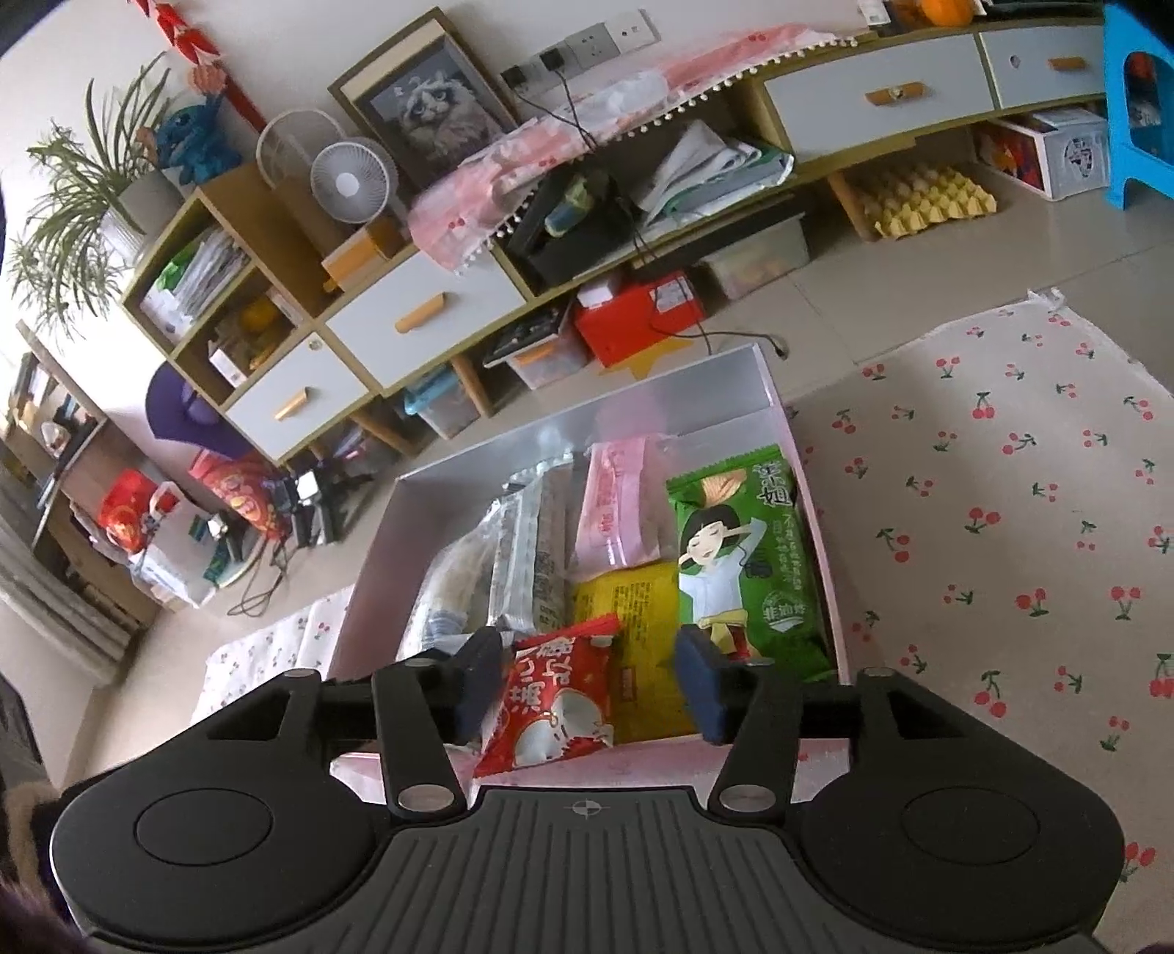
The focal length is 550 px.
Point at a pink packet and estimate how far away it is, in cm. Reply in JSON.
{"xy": [617, 534], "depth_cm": 25.2}
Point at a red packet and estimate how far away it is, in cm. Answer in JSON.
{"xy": [556, 707], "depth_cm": 17.9}
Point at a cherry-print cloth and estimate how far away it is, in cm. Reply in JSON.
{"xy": [992, 468], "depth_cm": 19.8}
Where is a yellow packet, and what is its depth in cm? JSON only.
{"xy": [646, 697], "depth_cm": 19.9}
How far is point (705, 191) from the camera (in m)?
0.792
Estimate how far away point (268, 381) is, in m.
1.031
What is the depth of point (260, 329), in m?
1.085
